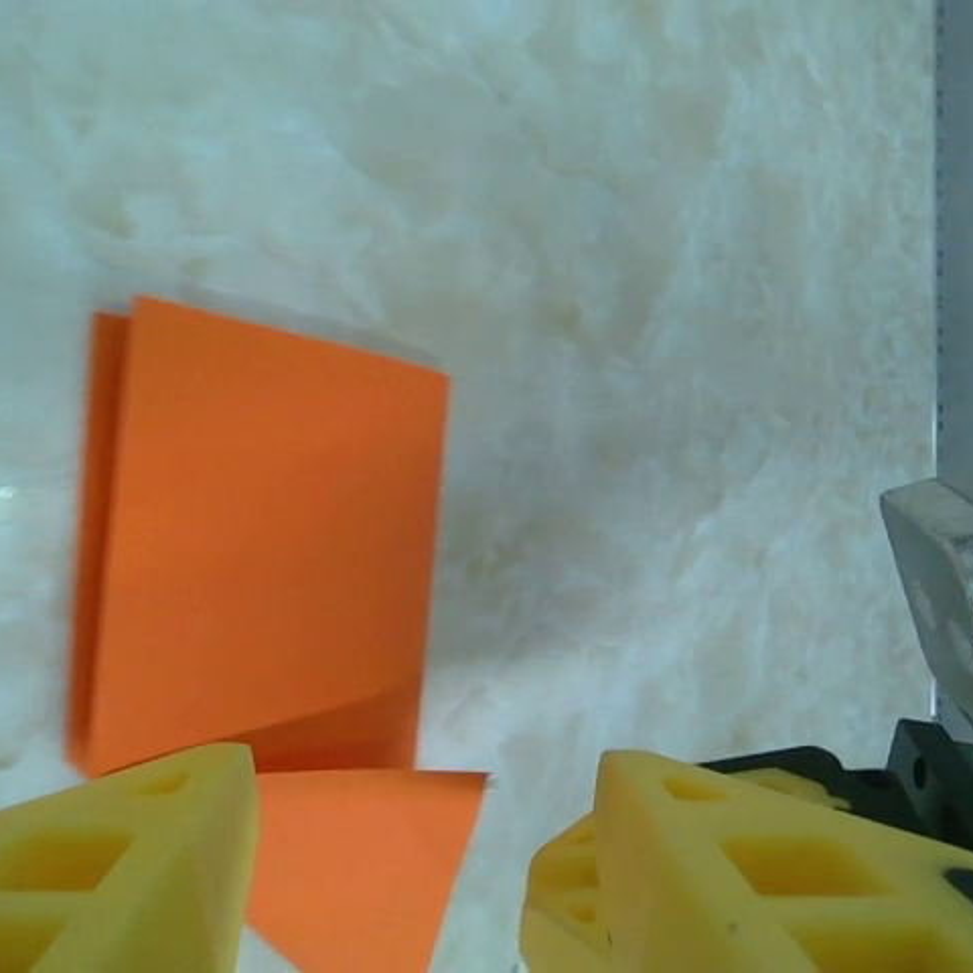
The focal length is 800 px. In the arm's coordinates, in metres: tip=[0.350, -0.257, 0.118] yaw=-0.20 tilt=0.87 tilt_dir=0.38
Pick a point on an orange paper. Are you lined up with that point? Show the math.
Orange paper: at (359, 846)
Where the gripper would land if lowered vertically: (84, 647)
Error right in the picture ≈ 0.064 m
Error up in the picture ≈ -0.058 m
Picture right, in the arm's axes = (cos(yaw), sin(yaw)) = (cos(-0.20), sin(-0.20)) = (0.980, -0.199)
Picture up, in the arm's axes = (-sin(yaw), cos(yaw)) = (0.199, 0.980)
Move = error right × picture right + error up × picture up = 0.064 × (0.980, -0.199) + (-0.058) × (0.199, 0.980) = (0.051, -0.070) m
Target = tip + move = (0.350, -0.257) + (0.051, -0.070) = (0.401, -0.327) m
Length of the move = √(0.051² + (-0.070)²) = 0.087 m
Lined up (within 0.02 m)? 0.087 ≥ 0.02, so no
